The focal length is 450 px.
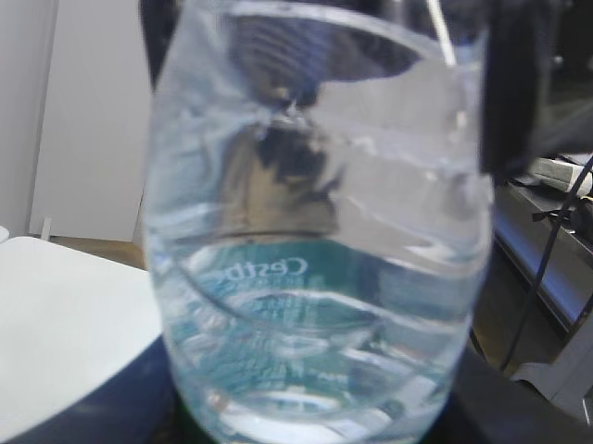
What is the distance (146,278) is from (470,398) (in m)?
0.720

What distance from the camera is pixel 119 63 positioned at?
170.1 cm

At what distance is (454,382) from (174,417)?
0.048 m

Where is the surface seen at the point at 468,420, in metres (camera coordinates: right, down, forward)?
(0.025, 0.031, 0.067)

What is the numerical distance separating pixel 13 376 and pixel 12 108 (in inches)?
50.82

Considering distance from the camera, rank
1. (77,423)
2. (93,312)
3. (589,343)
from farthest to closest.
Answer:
(93,312) → (589,343) → (77,423)

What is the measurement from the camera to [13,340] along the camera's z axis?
549mm

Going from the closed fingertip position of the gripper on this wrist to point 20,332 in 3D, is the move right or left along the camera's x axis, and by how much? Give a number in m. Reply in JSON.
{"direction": "left", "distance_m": 0.340}

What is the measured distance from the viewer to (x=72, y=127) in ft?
5.677

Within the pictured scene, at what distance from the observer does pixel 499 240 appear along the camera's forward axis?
2.804m

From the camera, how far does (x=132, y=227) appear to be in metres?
1.992

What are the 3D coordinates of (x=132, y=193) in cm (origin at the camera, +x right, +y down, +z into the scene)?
(-69.3, -5.7, 193.8)

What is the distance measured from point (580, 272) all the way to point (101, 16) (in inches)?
90.33

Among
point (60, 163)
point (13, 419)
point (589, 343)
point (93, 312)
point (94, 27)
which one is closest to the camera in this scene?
point (589, 343)

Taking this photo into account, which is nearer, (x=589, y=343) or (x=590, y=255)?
(x=589, y=343)

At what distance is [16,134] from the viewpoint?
1572 mm

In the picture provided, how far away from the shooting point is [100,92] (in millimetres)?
1719

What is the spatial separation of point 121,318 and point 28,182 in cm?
135.6

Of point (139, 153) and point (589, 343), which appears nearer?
point (589, 343)

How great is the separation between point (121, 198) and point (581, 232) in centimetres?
186.9

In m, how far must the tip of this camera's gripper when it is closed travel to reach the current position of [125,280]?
0.660

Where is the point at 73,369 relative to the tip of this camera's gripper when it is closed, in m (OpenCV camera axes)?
(-0.263, 0.158, 0.417)

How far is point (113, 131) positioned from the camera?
1.799m

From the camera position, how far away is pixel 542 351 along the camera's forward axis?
2050mm

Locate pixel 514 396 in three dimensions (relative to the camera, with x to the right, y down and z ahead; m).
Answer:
(0.035, 0.030, 0.073)

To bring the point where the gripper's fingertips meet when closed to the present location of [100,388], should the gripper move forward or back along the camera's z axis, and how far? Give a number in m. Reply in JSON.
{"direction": "back", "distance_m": 0.044}

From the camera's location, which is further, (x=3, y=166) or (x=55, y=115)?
(x=55, y=115)
